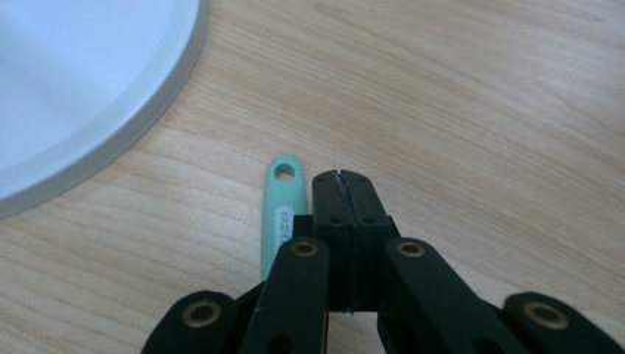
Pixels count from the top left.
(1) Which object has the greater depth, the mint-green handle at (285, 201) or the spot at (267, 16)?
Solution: the spot at (267, 16)
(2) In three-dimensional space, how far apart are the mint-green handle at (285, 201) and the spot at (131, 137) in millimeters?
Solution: 70 mm
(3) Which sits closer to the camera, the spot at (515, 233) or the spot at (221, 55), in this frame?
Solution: the spot at (515, 233)
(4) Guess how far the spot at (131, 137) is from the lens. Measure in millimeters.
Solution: 131 mm
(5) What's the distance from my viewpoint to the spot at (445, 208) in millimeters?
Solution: 129 mm
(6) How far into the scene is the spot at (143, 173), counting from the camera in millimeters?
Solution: 129 mm
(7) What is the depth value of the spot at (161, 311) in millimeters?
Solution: 111 mm
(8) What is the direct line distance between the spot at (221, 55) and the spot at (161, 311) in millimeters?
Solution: 113 mm
